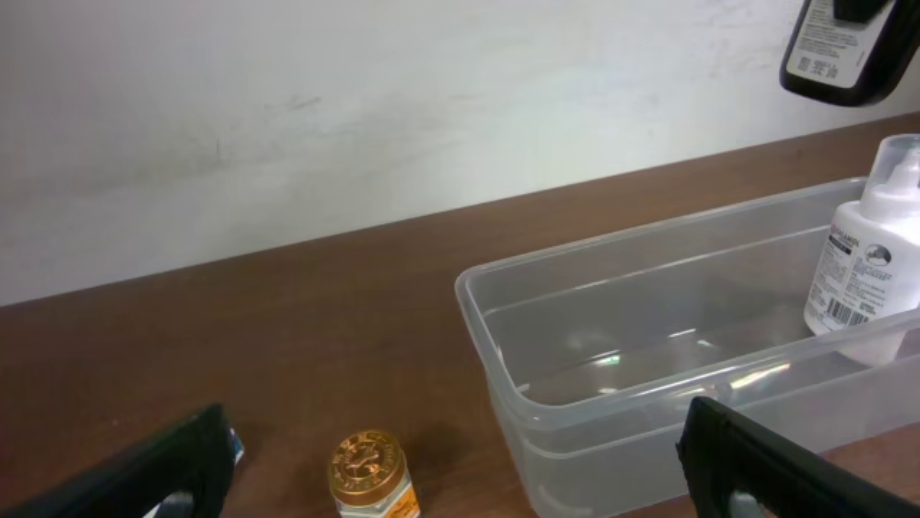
[request] Which way should the wrist shift in the image, right or left, to go from hovering above the white bottle located at x=867, y=275 to hovering above the jar?
[reply] left
[request] Which way does the white bottle located at x=867, y=275 travel if it's shoved outward, away from the photo's middle, right or left?
[reply] right
[request] Which has less clearance from the photo's bottom edge, the jar or the white bottle located at x=867, y=275?
[reply] the jar
[request] If you push the container located at x=637, y=318 toward the centre of the photo, on which side of it are you, left or right?
[reply] right
[request] Which way should I slide the picture under the crop box to centre the container located at x=637, y=318, left or right?
[reply] left
[request] Without any mirroring error, which side of the gripper does the jar show up on in the camera image, right or left?
[reply] left
